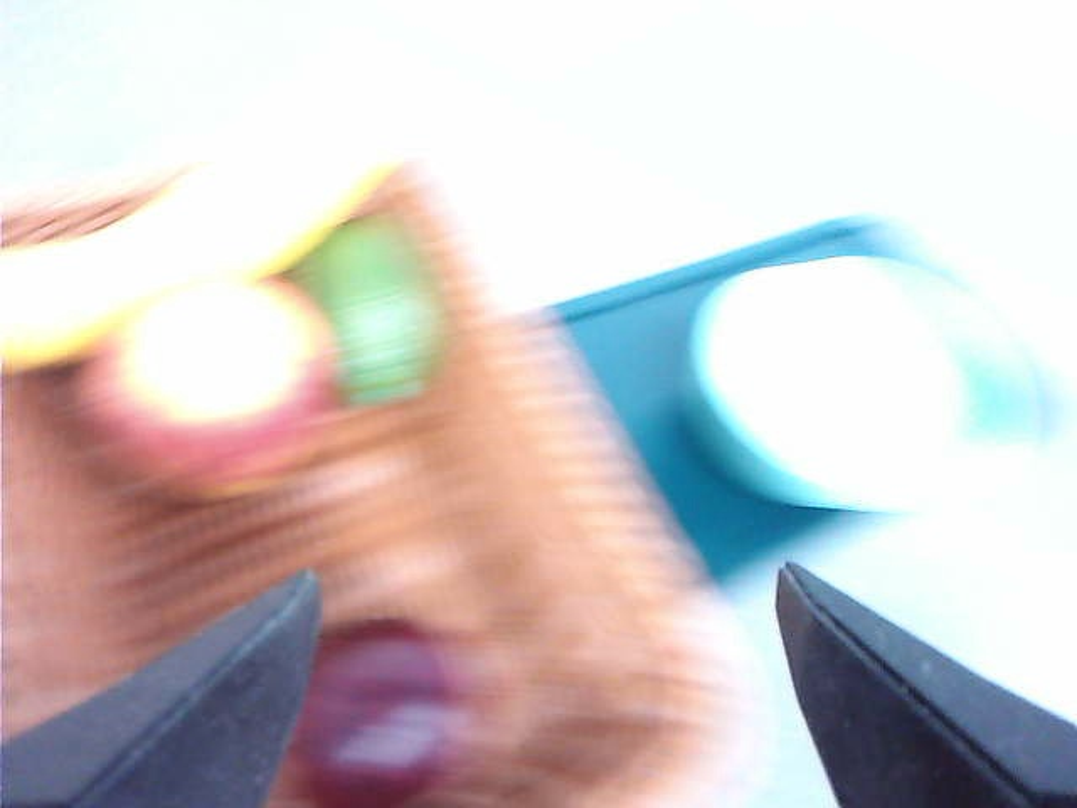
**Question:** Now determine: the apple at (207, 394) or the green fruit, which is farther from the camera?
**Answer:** green fruit

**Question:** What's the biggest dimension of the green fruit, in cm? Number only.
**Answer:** 7.3

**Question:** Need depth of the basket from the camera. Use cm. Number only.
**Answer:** 30.7

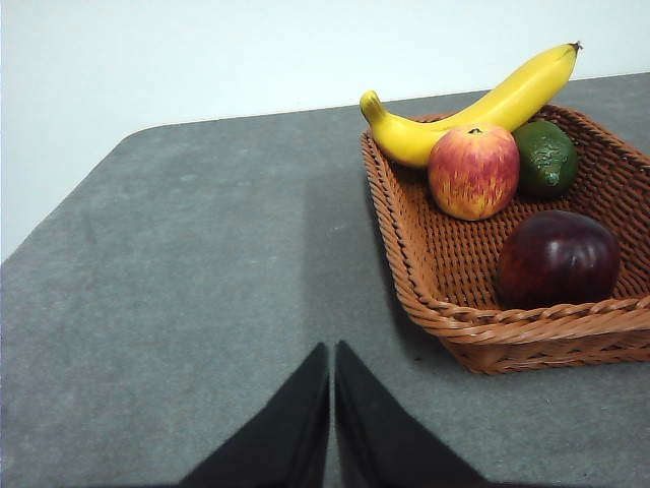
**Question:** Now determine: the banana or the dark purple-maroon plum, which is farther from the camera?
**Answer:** banana

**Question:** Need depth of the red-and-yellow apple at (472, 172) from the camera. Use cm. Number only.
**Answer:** 33.8

